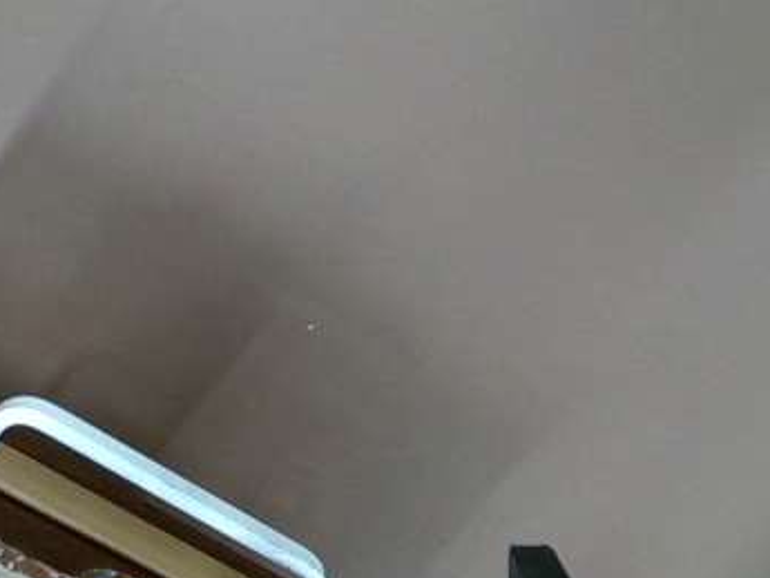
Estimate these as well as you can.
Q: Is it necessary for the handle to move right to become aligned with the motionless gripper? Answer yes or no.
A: yes
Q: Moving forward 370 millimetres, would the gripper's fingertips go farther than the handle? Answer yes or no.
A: yes
